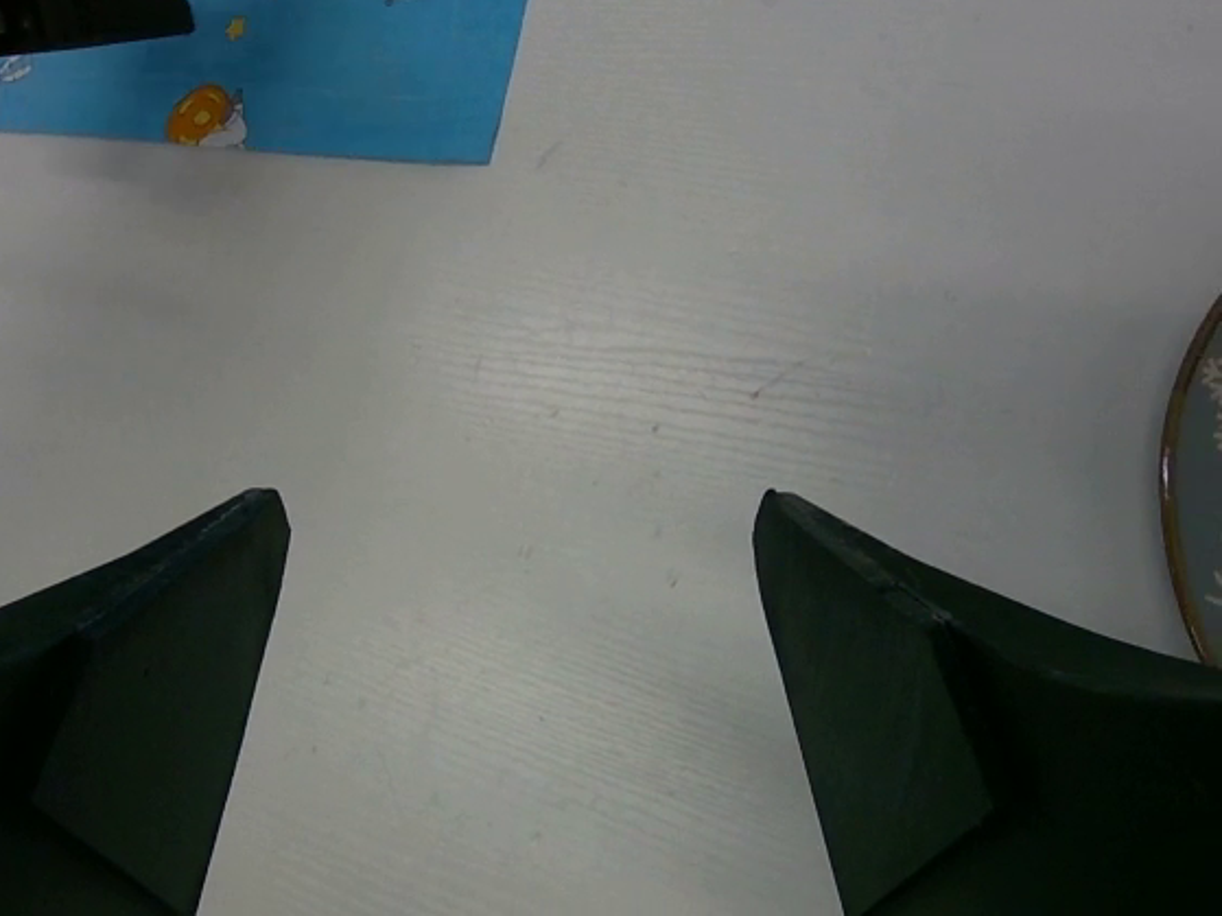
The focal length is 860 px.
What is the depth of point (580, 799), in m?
0.288
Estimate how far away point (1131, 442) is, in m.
0.249
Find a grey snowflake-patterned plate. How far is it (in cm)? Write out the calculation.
Location: (1190, 468)
Edge pixels: (1191, 342), (1191, 641)
Span in pixels = 641 - 342 = 299 px
True span ~ 8.1 cm
Distance = focal length * true span / span in pixels = 860 * 8.1 / 299 = 23.3 cm
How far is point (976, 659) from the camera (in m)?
0.076
